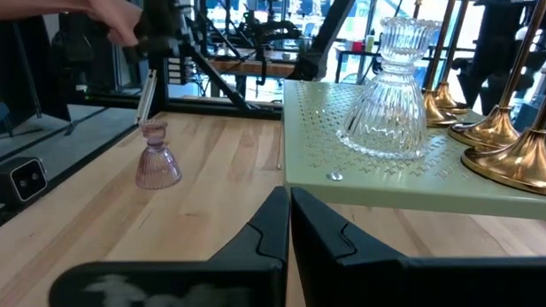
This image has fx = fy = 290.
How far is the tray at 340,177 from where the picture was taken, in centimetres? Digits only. 17.2
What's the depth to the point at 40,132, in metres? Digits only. 2.746
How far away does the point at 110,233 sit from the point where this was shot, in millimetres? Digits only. 333
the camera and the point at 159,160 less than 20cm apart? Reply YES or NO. NO
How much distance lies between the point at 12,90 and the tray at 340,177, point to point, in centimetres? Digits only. 352.6
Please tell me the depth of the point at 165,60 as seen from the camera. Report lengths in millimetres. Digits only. 730
